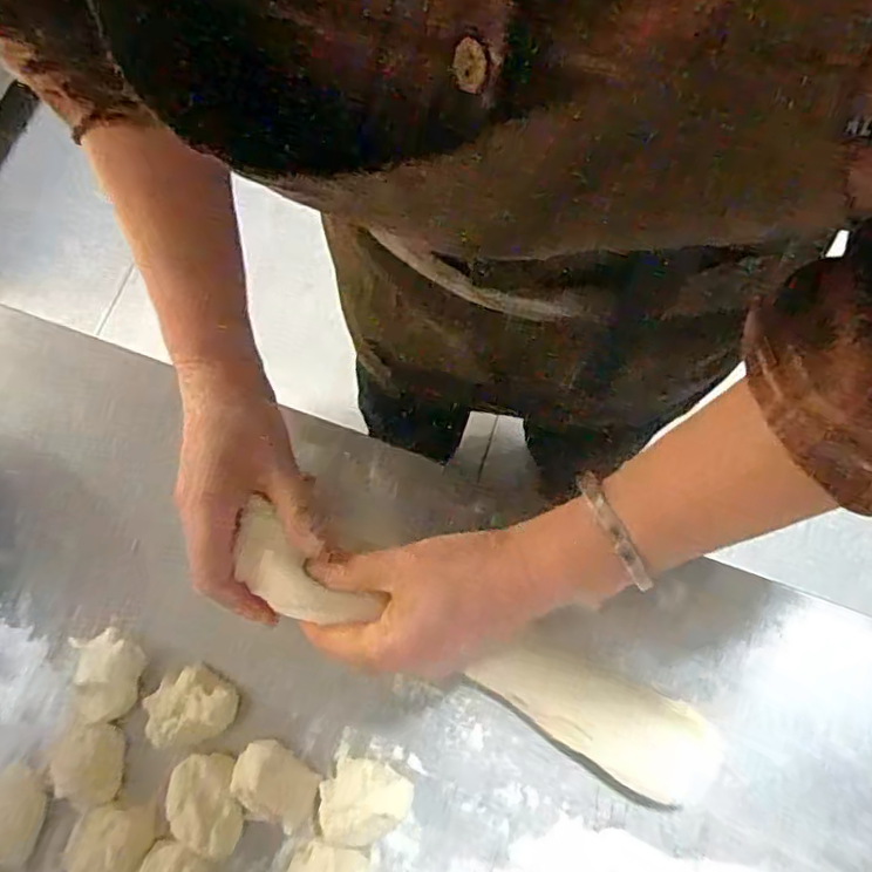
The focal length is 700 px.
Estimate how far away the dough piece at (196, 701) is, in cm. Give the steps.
Edge pixels: (142, 705), (240, 705)
True span ≈ 5.7 cm
Span in pixels = 240 − 142 = 98 px
Distance from the camera = focal length × true span ÷ span in pixels = 700 × 5.7 ÷ 98 = 40.7 cm
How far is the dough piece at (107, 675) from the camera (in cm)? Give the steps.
Edge pixels: (108, 627), (107, 722)
True span ≈ 5.6 cm
Span in pixels = √((108 − 107)² + (722 − 627)²) = 95 px
Distance from the camera = focal length × true span ÷ span in pixels = 700 × 5.6 ÷ 95 = 41.3 cm
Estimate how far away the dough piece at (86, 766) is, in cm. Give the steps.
Edge pixels: (86, 724), (86, 809)
True span ≈ 4.9 cm
Span in pixels = 809 − 724 = 85 px
Distance from the camera = focal length × true span ÷ span in pixels = 700 × 4.9 ÷ 85 = 40.4 cm
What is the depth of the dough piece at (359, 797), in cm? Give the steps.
Edge pixels: (319, 801), (412, 801)
True span ≈ 5.2 cm
Span in pixels = 412 − 319 = 93 px
Distance from the camera = focal length × true span ÷ span in pixels = 700 × 5.2 ÷ 93 = 39.1 cm
